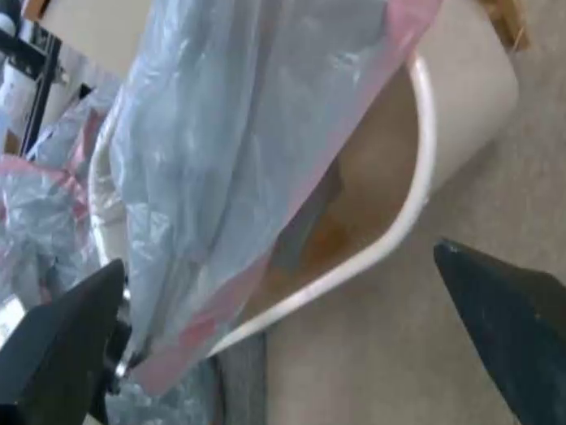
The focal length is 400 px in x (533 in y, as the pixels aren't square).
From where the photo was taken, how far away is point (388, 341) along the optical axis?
52.8 cm

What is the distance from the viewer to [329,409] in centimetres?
56.1

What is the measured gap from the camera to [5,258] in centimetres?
77.4

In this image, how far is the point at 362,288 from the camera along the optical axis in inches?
22.47

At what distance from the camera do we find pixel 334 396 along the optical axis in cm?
56.0

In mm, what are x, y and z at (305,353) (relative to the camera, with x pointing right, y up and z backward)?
(34, -163, -611)

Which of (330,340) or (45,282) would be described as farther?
(45,282)

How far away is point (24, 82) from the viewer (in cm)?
220.1

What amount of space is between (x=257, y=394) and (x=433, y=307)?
30.5cm

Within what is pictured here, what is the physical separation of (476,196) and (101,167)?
435mm

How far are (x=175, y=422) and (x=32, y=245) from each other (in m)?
0.46

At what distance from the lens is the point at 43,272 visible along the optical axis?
79.9 cm

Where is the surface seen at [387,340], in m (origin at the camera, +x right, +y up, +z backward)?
(0.136, -0.126, -0.530)

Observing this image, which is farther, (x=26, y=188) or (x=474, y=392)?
(x=26, y=188)

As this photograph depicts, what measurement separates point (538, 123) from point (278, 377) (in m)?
0.44

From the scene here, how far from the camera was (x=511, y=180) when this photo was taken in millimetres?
476

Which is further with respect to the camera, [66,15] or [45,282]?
[45,282]
